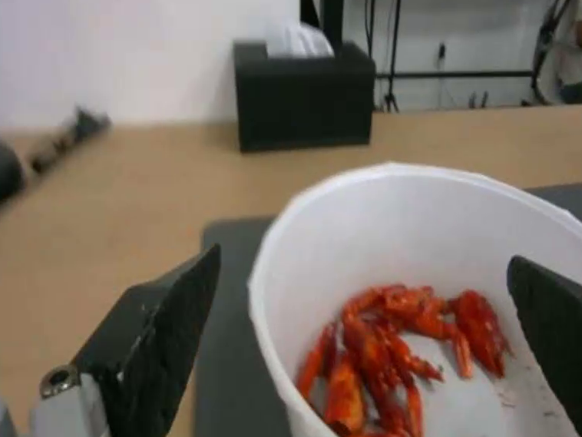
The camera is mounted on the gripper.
Operator: Please tell me how long the black tissue box is.
Robot: 0.198 m.
Operator: So how far is the white bowl at 445,230 from the black tissue box at 296,103?
Robot: 0.308 m.
Operator: At what distance from the camera does the black tissue box appear?
Robot: 0.535 m.
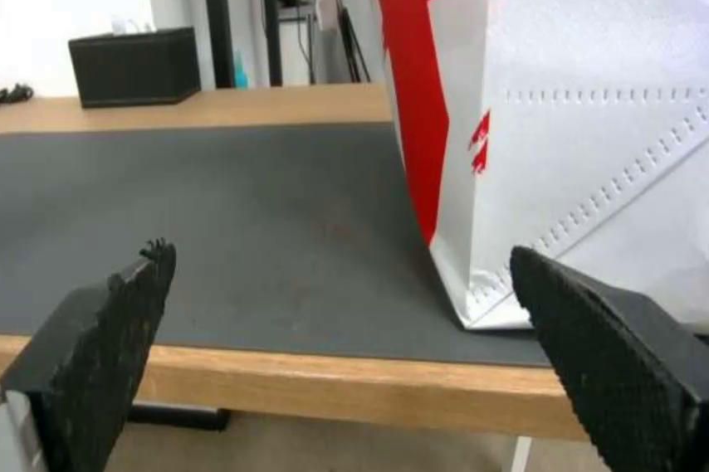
Operator: So how far is the bag at 547,80 from the black tissue box at 137,69?
Robot: 0.732 m.
Operator: At what distance from the camera does the black tissue box appear?
Robot: 0.749 m.
